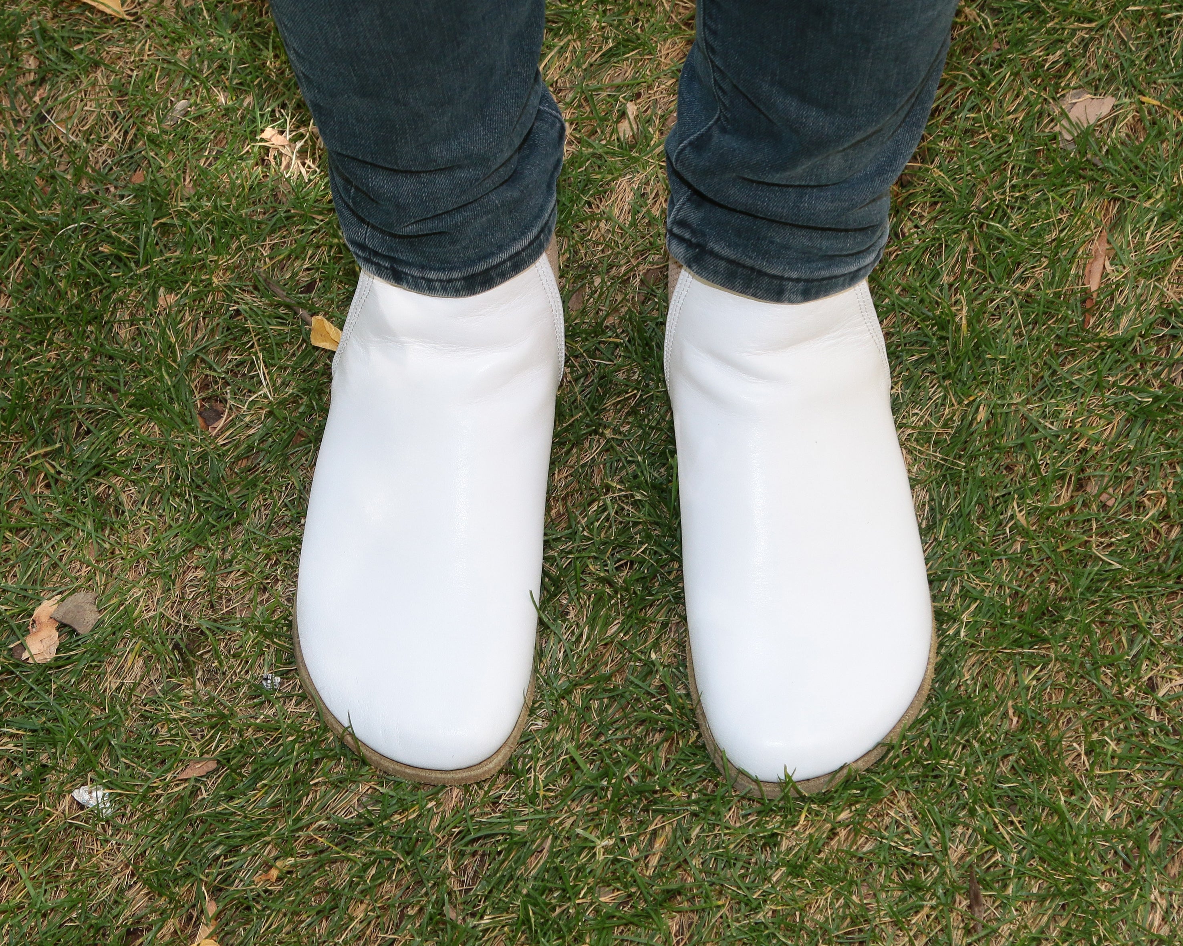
The span of the leather upper at pixel x=794, y=529 from edge to edge is ten centimetres.
From the white leather boot at pixel x=433, y=523 to the leather upper at pixel x=794, y=529 it is fifteen centimetres.
The z-distance from the camera to the leather upper at pixel x=794, y=529 is fifty-eight centimetres.
